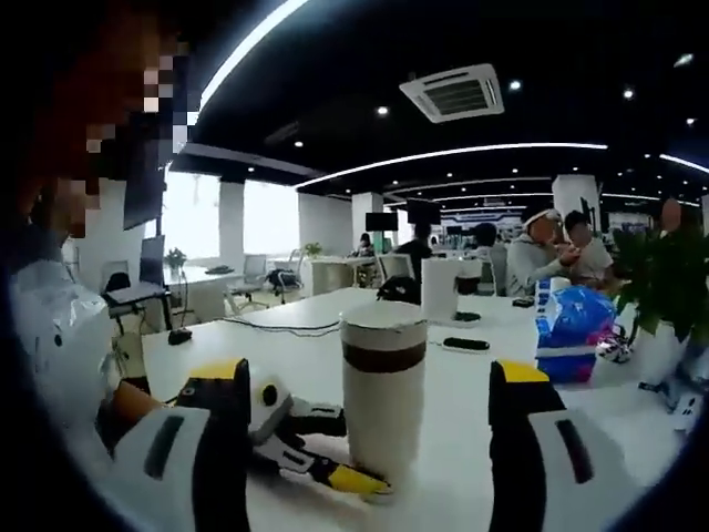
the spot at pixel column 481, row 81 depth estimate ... 64.6 in
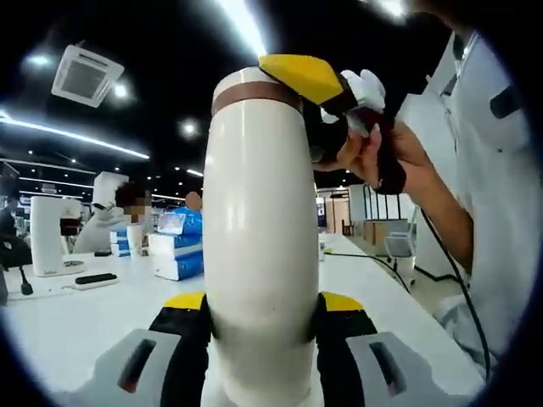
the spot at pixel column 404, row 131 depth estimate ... 5.4 in
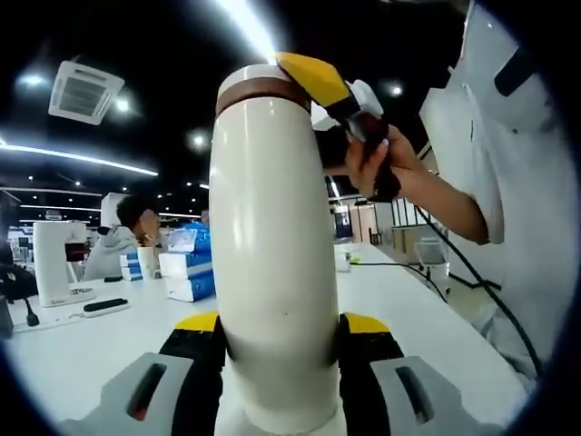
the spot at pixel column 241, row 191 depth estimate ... 3.1 in
